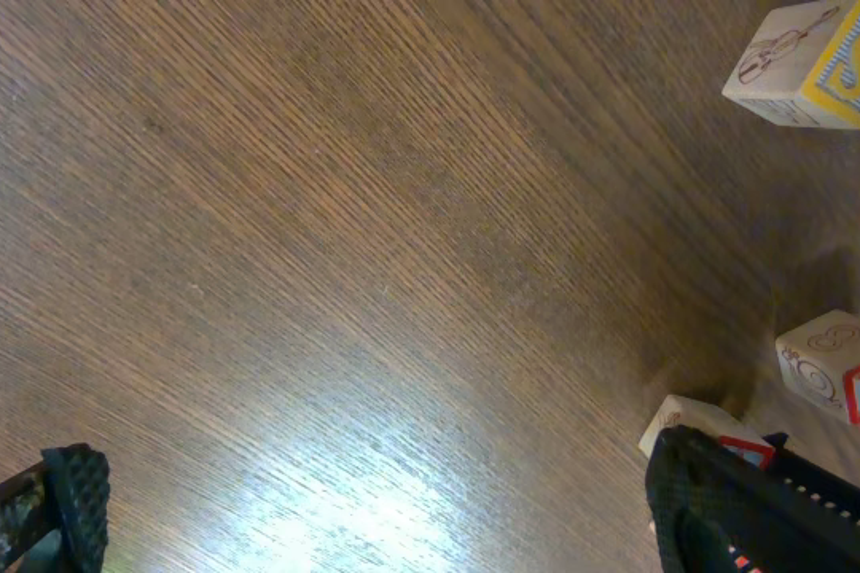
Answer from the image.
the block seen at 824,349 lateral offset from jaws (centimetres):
right by 19
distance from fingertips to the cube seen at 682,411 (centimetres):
20
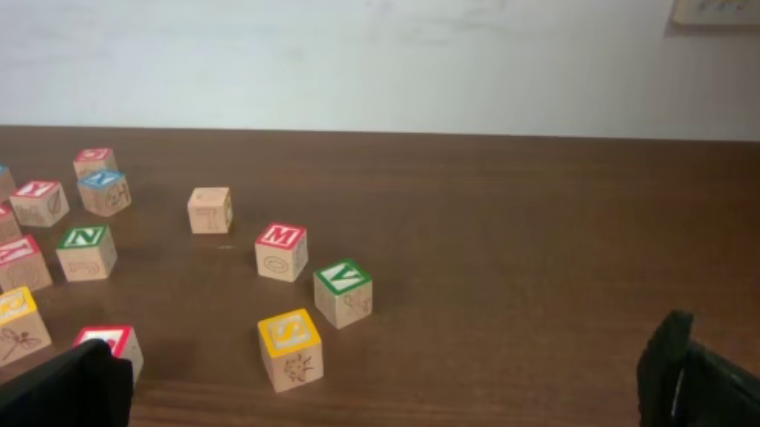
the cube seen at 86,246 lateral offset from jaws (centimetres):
left by 21
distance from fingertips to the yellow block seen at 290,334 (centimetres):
21
